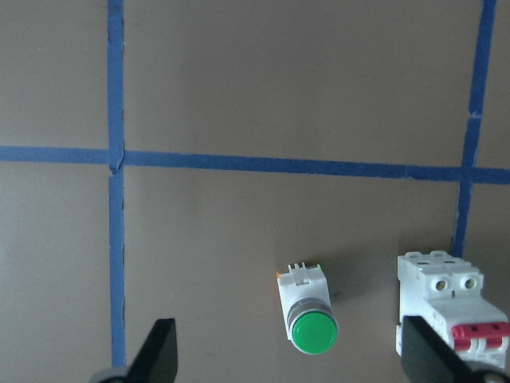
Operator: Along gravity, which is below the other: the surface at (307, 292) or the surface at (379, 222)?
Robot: the surface at (379, 222)
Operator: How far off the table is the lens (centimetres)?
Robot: roughly 24.5 centimeters
